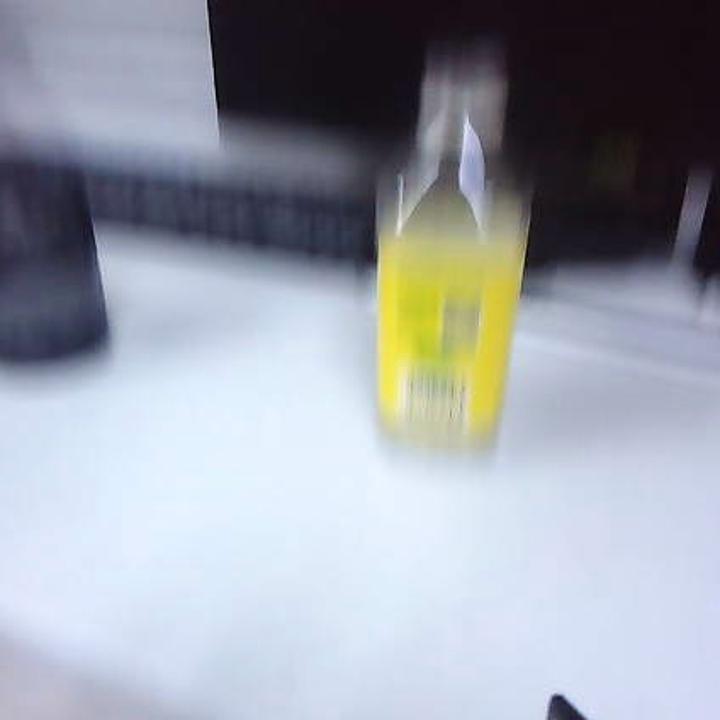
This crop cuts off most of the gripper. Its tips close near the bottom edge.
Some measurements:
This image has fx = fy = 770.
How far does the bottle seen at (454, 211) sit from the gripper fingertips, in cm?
22.7 centimetres
